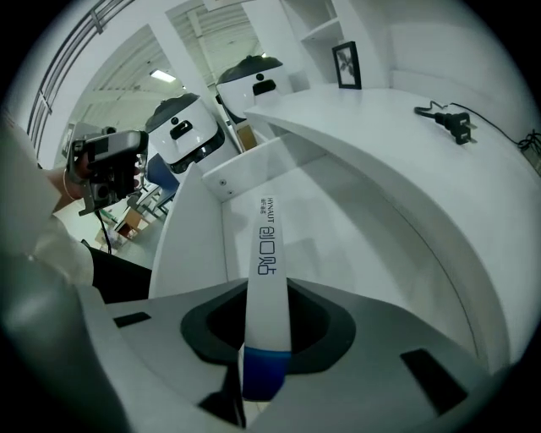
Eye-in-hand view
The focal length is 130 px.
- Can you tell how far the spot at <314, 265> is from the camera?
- I'd estimate 16.0 cm.
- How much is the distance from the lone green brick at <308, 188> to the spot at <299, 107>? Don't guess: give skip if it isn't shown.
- skip
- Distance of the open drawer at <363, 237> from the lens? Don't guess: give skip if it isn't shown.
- 15.6 cm or so.
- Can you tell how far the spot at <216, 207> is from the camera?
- It's 27.0 cm away.
